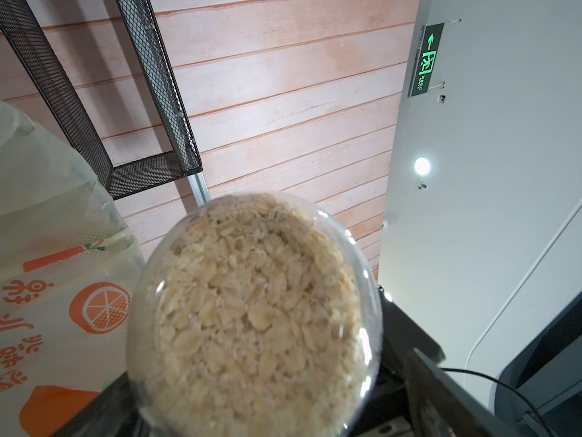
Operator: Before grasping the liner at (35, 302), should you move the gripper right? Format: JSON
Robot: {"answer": false}
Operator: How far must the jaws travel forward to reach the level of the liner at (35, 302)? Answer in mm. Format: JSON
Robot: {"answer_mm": 108}
